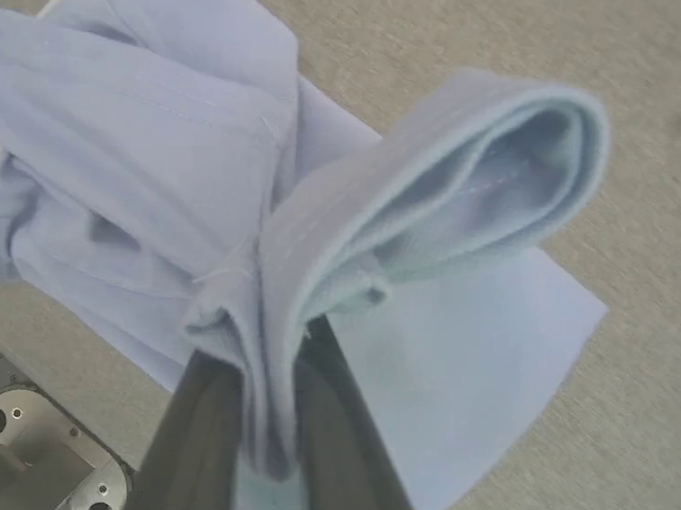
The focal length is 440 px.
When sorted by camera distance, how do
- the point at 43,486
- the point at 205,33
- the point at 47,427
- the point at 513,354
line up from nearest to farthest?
1. the point at 205,33
2. the point at 513,354
3. the point at 43,486
4. the point at 47,427

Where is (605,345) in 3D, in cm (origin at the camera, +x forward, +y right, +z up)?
(21.1, 11.0, -3.8)

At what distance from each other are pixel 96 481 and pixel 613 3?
576 mm

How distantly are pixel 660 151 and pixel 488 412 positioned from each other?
0.437 feet

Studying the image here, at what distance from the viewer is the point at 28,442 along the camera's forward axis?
444 mm

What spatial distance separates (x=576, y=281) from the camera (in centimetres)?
21.0

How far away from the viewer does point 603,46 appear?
20.7cm

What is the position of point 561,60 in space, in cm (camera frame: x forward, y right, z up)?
(20.7, 9.4, 8.4)

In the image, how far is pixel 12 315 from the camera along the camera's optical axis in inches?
8.49

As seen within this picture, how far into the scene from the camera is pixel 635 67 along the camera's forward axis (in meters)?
0.210

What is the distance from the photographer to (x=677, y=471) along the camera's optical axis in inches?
8.42

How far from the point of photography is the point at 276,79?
189mm

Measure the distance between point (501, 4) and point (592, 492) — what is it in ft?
0.701

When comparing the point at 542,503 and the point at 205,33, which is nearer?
the point at 205,33

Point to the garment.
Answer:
(142, 149)

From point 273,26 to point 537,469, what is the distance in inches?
8.88

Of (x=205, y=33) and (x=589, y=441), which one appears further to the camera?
(x=589, y=441)

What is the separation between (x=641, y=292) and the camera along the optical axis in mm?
212
